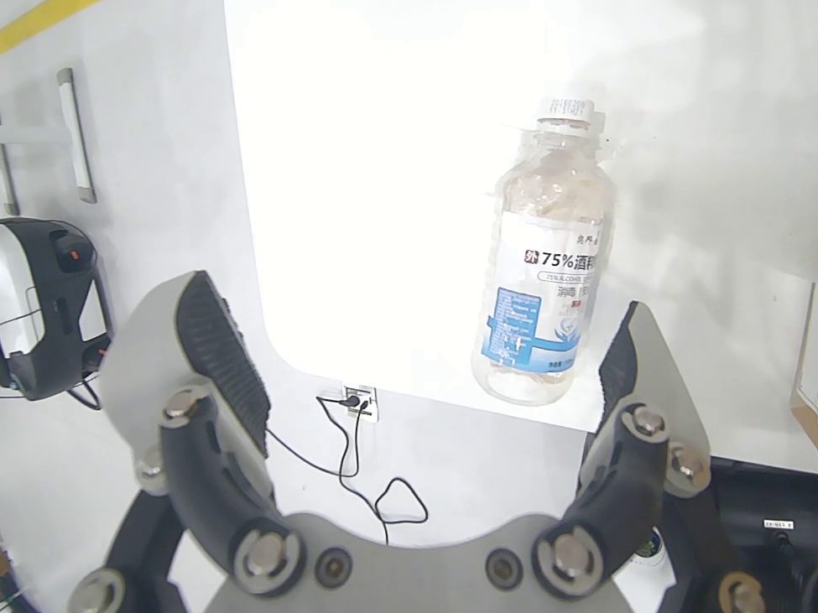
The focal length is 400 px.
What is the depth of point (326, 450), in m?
1.246
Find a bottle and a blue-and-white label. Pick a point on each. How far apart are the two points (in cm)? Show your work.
Bottle: pixel (554, 200), depth ~ 21.2 cm
Blue-and-white label: pixel (547, 262), depth ~ 21.9 cm
Gap in the image plane ~ 3.3 cm
Depth gap = 21.9 - 21.2 = 0.7 cm
Straight-line distance = sqrt(gap in the image plane**2 + depth gap**2) = sqrt(3.3**2 + 0.7**2) = 3.4 cm
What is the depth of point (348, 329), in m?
0.363
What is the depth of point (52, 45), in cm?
137.0
